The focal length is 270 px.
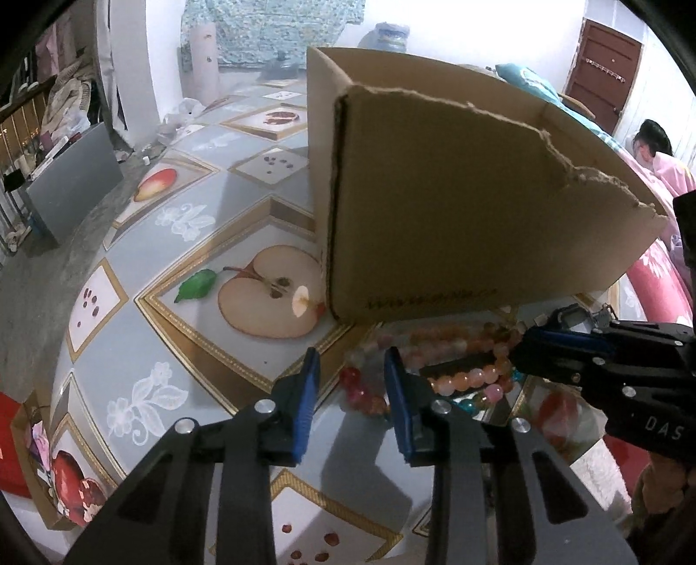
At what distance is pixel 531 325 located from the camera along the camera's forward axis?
15.1cm

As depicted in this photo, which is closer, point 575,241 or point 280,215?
point 575,241

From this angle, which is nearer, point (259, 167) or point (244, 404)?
point (244, 404)

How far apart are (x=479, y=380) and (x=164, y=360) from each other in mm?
167

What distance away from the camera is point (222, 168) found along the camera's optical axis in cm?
22.0

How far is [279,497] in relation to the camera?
0.090m

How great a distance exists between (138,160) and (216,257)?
1.694 m

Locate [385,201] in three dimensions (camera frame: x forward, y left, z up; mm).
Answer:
(74, -11, 27)

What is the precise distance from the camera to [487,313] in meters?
0.154

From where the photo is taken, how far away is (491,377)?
12.1cm

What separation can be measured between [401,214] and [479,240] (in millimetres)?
37

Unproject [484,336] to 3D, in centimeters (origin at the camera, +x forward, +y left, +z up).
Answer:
(13.8, -7.8, -2.5)

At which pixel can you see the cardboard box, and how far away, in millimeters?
(469,209), 79 millimeters

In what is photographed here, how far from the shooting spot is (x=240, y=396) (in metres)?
0.115

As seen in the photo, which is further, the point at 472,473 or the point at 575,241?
the point at 575,241

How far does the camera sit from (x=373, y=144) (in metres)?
0.058

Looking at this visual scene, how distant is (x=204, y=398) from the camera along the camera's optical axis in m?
0.111

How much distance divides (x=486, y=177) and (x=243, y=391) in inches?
5.23
